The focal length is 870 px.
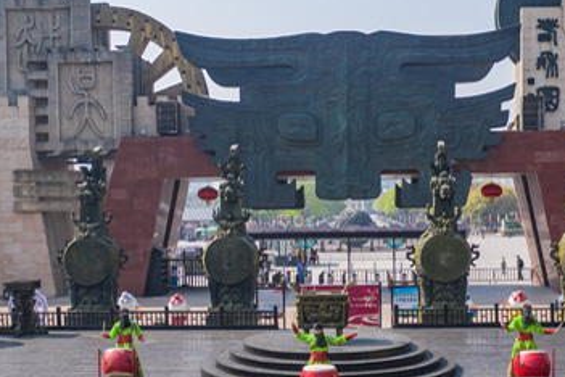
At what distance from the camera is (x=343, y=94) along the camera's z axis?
3863 cm

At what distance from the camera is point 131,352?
17.5 m

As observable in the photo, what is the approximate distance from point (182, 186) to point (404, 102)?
12.8 m

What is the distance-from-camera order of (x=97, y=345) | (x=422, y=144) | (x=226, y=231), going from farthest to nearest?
1. (x=422, y=144)
2. (x=226, y=231)
3. (x=97, y=345)

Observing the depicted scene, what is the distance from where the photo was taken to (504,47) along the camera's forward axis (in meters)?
38.5

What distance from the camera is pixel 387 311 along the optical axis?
35913 mm

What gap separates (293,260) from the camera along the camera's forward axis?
6291cm

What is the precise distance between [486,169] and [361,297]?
57.4 ft

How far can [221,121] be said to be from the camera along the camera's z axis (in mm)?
39192

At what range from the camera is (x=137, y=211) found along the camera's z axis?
4063 cm

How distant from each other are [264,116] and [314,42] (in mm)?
3966

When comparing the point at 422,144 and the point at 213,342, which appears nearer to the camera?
the point at 213,342

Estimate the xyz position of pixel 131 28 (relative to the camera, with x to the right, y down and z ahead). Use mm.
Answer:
(-7638, -8092, 44926)

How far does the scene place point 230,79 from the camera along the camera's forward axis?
39.4 m

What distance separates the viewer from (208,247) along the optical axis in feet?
90.4

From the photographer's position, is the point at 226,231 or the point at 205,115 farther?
the point at 205,115

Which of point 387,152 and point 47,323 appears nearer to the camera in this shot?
point 47,323

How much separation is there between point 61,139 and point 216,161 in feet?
26.6

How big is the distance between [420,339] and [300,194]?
1640 cm

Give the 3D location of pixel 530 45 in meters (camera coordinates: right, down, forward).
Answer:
(11.31, -6.50, 39.35)

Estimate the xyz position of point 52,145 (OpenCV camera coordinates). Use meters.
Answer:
(-10.99, -2.02, 42.37)

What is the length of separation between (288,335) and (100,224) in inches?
393

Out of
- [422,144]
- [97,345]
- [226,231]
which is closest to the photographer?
[97,345]
